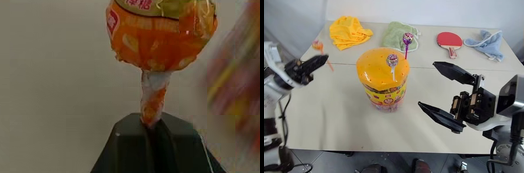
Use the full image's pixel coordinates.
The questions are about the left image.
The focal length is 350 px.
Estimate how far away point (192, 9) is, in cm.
8.3
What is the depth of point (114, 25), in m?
0.088
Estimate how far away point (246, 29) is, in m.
0.234
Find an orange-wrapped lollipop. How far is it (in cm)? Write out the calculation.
Position in the image: (160, 19)
Edges: (107, 9), (190, 63)
Apparent size = √((190 - 107)² + (63 - 9)²) = 99 px
Real size ≈ 2.5 cm
Distance from the camera = focal length × real size / apparent size = 350 × 2.5 / 99 = 8.8 cm
